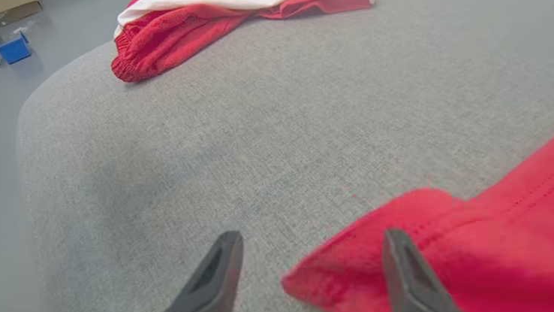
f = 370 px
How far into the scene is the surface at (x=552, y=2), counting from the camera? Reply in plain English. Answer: From the look of it, the surface at (x=552, y=2) is 27.2 cm from the camera.
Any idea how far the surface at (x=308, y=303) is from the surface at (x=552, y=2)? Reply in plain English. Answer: The Euclidean distance from the surface at (x=308, y=303) to the surface at (x=552, y=2) measures 28.9 cm.
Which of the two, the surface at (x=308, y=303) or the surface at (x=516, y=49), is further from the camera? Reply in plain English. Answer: Comparing how far the surface at (x=308, y=303) and the surface at (x=516, y=49) are from the camera, the farther is the surface at (x=516, y=49).
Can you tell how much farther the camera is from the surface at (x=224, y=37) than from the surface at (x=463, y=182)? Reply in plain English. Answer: Taking the surface at (x=463, y=182) as the reference, the surface at (x=224, y=37) is farther away by 19.1 cm.
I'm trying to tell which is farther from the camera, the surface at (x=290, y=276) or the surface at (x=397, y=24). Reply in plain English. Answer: Seen from the camera, of the surface at (x=290, y=276) and the surface at (x=397, y=24) the further one is the surface at (x=397, y=24).
